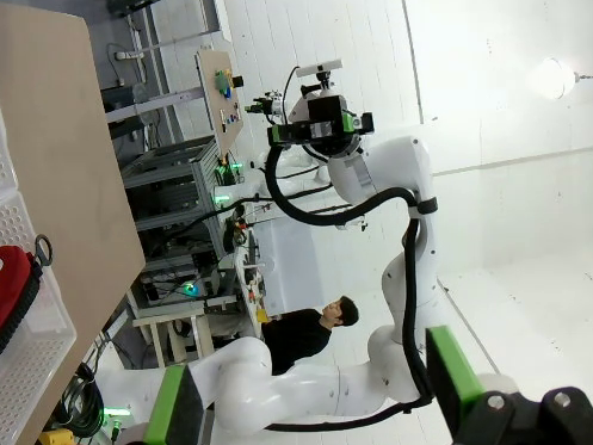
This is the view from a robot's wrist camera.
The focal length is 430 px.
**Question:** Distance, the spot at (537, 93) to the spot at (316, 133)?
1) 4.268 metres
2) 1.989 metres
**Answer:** 1

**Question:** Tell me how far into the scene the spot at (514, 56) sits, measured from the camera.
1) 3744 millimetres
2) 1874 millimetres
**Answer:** 1

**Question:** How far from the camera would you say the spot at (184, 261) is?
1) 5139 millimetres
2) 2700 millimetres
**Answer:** 2

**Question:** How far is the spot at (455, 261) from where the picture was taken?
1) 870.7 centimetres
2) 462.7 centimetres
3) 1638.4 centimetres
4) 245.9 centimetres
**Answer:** 2

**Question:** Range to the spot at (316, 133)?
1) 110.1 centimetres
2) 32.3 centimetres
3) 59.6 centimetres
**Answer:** 3

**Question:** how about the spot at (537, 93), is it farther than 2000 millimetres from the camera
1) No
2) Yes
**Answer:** 2

